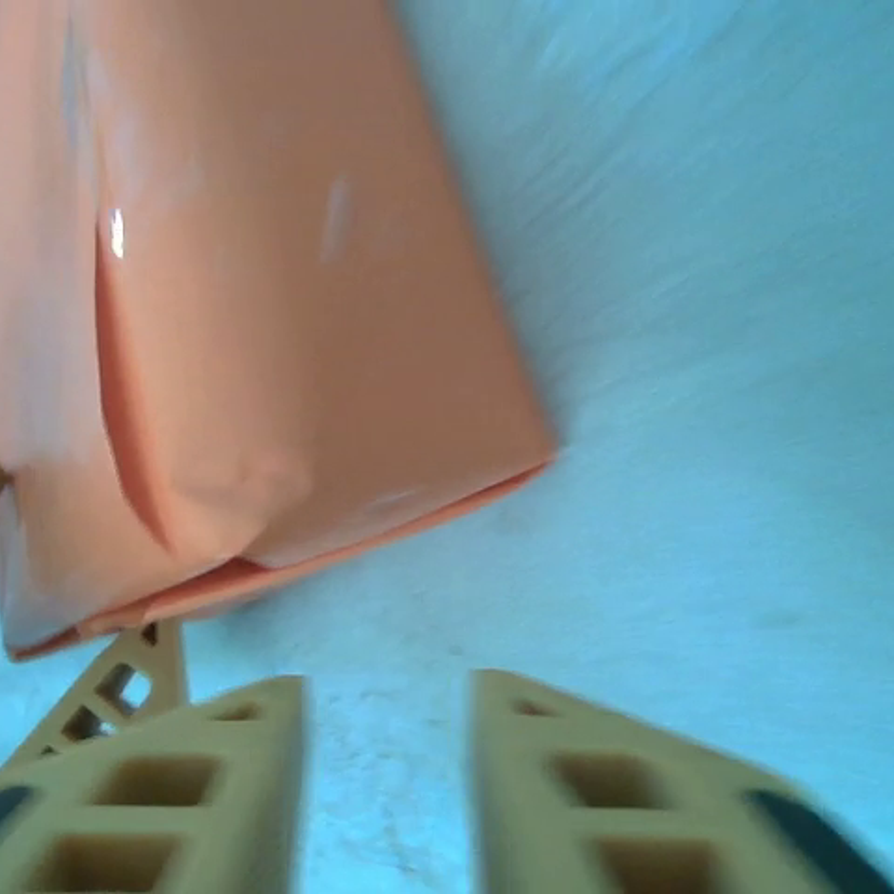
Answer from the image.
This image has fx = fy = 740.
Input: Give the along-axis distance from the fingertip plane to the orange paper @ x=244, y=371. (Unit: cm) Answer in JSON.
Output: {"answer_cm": 3.6}
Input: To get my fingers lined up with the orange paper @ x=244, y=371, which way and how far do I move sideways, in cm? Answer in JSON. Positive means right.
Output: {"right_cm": -2.3}
